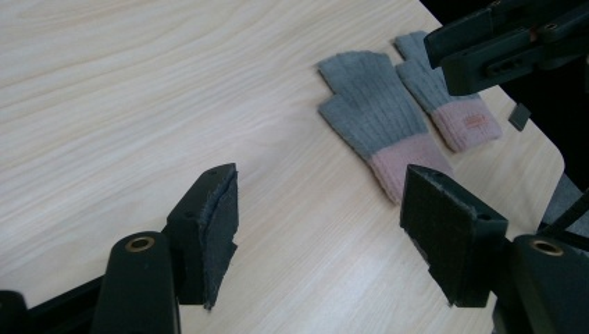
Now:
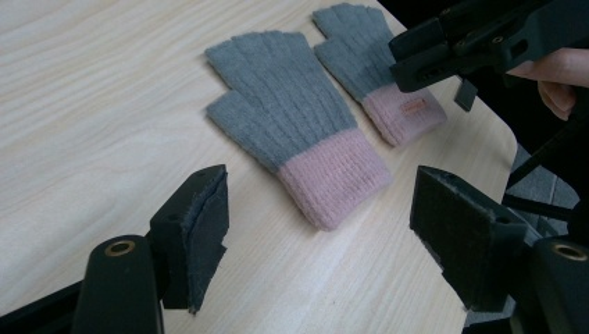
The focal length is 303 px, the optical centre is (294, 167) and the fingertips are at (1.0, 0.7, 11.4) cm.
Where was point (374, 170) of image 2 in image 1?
[441, 167]
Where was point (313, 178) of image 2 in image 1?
[396, 166]
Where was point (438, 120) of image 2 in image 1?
[494, 135]
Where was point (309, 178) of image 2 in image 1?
[393, 166]
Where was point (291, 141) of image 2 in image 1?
[379, 137]
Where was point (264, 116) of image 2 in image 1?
[360, 116]
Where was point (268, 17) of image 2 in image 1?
[361, 39]
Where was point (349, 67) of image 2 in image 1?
[423, 84]
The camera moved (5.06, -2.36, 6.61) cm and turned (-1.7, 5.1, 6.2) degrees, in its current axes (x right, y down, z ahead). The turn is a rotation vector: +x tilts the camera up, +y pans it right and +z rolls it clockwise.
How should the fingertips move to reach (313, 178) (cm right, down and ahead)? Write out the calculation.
Same point in image 1: (396, 166)
Lens distortion: small
With the camera's turn undone = (396, 166) rotated by (1.7, -5.1, -6.2) degrees = (366, 148)
Shift in x = 366 − 313 = 53 px
Pixels from centre = 366 − 294 = 72 px
Depth = (focal length × move right − pixels from centre × move ahead) / shift = (303 × 5.06 − 72 × 6.61) / 53 = (1533.18 − 475.92) / 53 = 1057.26 / 53 = 19.9 cm
Right of the camera = (x − centre x) × depth / focal length = (313 − 294) × 19.9 / 303 = 1.2 cm
Down from the camera = (y − centre y) × depth / focal length = (178 − 167) × 19.9 / 303 = 0.7 cm
Offset = (right, down, depth) − fingertips = (1.2, 0.7, 19.9) − (1.0, 0.7, 11.4) = (0.2, 0.0, 8.5) cm
If I closed now, would that point be between the fingertips? no
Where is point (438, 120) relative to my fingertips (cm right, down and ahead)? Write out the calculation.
Same point in image 1: (494, 135)
Lens distortion: small, but the point shifts too little to triangulate reliably
Estimated depth ≈ 26.9 cm
Right of the camera = (x − centre x) × depth / focal length = (438 − 294) × 26.9 / 303 = 12.8 cm
Down from the camera = (y − centre y) × depth / focal length = (120 − 167) × 26.9 / 303 = -4.2 cm
Offset = (right, down, depth) − fingertips = (12.8, -4.2, 26.9) − (1.0, 0.7, 11.4) = (11.8, -4.9, 15.5) cm
If I closed now, would that point be between the fingertips? no
